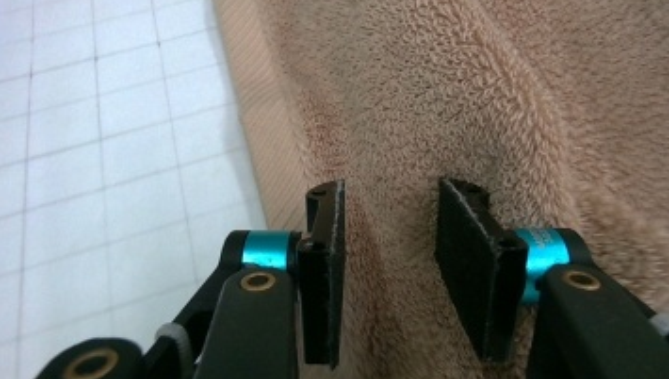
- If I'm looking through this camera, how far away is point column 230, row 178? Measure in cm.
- 12.7 cm
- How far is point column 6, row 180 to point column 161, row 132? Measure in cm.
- 4.9 cm
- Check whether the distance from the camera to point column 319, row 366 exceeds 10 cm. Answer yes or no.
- No
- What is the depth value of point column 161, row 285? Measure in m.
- 0.112 m
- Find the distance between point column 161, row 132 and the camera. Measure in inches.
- 5.4 in
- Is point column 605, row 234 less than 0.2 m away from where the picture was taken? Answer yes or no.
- Yes
